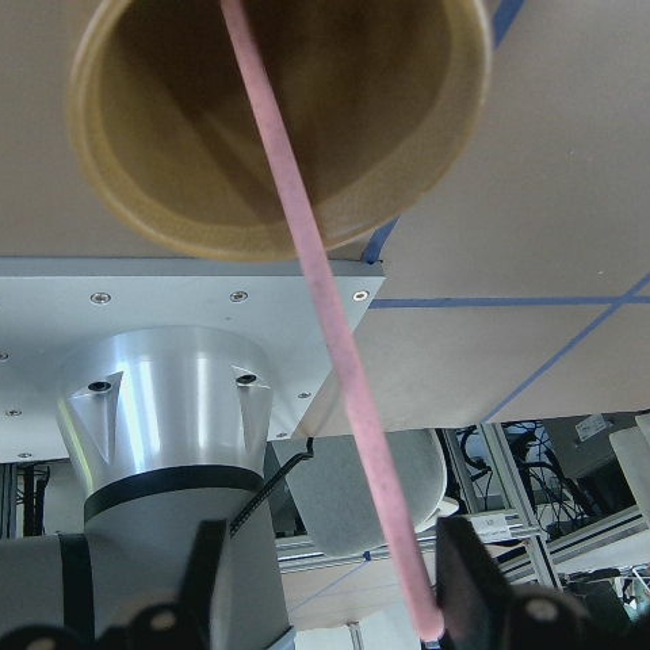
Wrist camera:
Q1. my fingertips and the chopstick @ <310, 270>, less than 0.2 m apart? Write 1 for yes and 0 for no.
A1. 1

